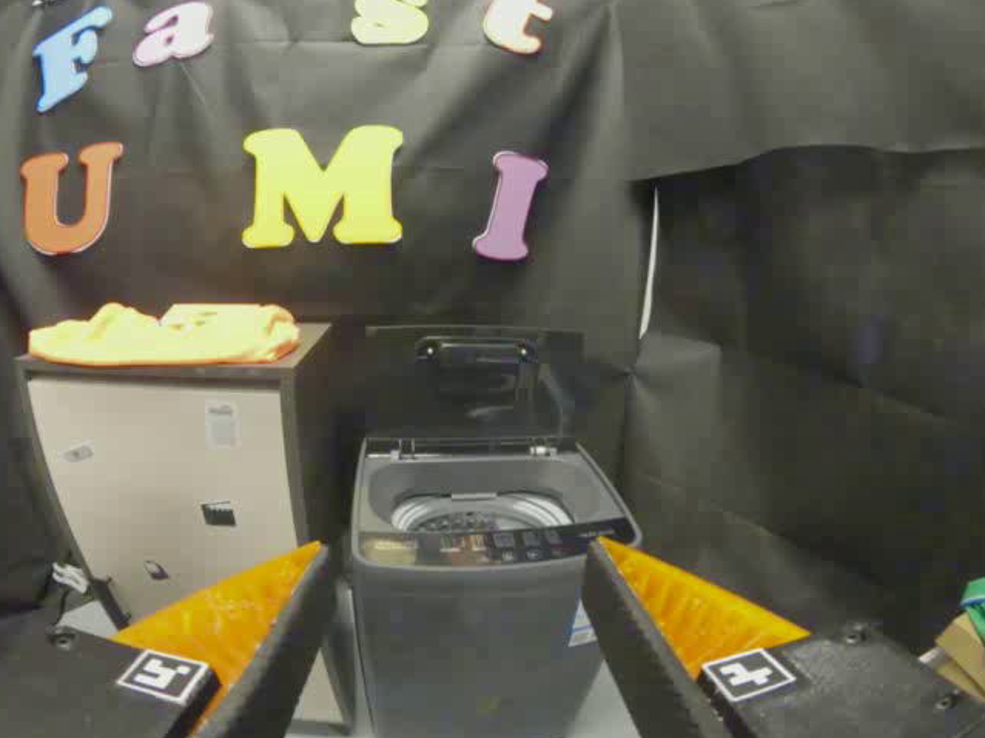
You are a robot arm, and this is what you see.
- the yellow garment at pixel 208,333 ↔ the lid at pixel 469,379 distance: 0.411 m
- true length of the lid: 0.344 m
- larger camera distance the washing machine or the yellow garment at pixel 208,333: The washing machine
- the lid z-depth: 0.798 m
